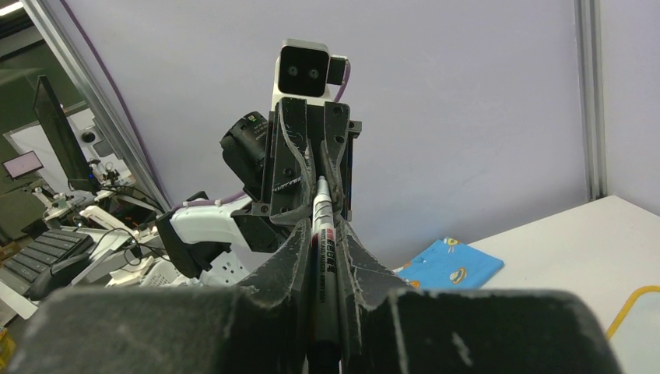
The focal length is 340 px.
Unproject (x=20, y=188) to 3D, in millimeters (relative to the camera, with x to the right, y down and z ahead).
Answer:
(-3359, 9, 3640)

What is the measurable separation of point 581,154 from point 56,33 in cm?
118.3

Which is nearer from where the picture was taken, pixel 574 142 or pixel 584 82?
pixel 584 82

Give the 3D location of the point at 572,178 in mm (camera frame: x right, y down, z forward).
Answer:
(626, -24, 856)

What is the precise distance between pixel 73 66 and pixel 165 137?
0.210 meters

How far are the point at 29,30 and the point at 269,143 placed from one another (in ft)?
16.079

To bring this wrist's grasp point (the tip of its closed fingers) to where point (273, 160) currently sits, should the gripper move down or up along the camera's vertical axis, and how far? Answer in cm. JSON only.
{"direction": "up", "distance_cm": 3.9}

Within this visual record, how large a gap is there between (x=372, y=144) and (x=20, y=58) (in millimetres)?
4759

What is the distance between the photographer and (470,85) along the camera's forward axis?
745mm

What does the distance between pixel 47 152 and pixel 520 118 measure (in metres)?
4.440

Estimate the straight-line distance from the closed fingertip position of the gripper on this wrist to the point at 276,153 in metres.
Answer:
0.122

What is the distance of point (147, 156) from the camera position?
0.761m

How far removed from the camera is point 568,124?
795 mm

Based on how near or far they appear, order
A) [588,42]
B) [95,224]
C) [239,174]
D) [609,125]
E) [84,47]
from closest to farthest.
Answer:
1. [239,174]
2. [84,47]
3. [588,42]
4. [609,125]
5. [95,224]

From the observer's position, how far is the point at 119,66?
0.685 metres

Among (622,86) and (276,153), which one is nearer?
(276,153)

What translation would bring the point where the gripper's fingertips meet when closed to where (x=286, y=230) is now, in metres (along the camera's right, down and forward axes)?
(-0.044, 0.030, 0.223)

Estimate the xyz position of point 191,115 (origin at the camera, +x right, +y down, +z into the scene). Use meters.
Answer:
(-0.298, -0.158, 0.732)

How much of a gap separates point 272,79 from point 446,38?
0.377 metres

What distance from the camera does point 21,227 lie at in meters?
3.824

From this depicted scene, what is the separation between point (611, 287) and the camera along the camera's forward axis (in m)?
0.606

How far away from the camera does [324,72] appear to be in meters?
0.289

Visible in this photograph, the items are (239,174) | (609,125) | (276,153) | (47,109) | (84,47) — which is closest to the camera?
(276,153)

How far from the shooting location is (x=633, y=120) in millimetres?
695

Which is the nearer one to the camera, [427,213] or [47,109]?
[47,109]

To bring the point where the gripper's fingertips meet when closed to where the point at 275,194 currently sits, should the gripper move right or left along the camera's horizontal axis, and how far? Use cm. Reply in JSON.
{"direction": "left", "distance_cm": 3.7}

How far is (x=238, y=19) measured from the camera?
2.178ft
